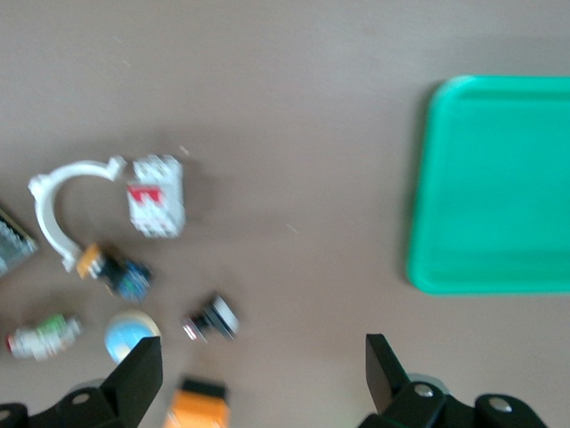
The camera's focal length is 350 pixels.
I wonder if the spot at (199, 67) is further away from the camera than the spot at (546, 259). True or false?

false

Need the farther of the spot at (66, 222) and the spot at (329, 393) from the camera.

That would be the spot at (329, 393).

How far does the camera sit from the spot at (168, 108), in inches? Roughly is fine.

The depth is 15 inches.

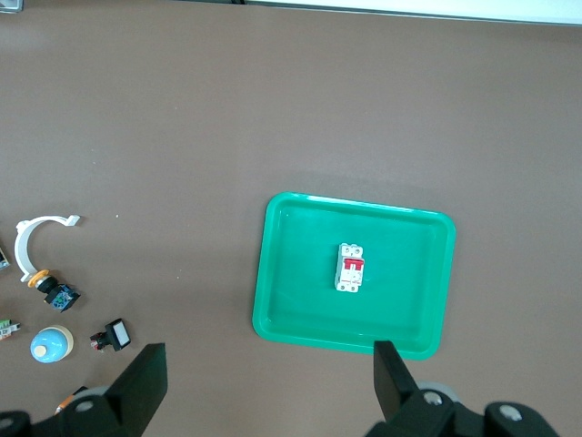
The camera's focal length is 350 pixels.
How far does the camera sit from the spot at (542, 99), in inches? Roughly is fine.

The depth is 25 inches.

